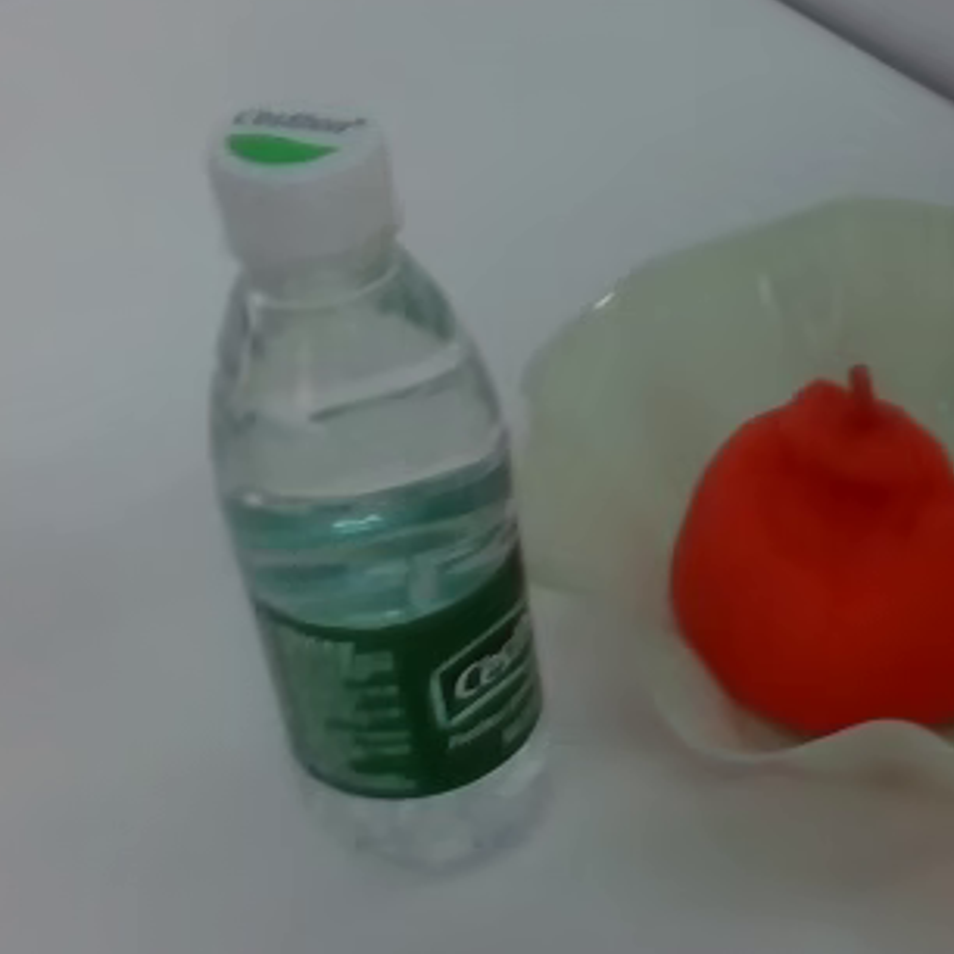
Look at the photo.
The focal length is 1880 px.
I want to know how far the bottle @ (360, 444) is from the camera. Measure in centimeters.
36 cm, roughly.
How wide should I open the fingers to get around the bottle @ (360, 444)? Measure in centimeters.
Something like 6 cm.
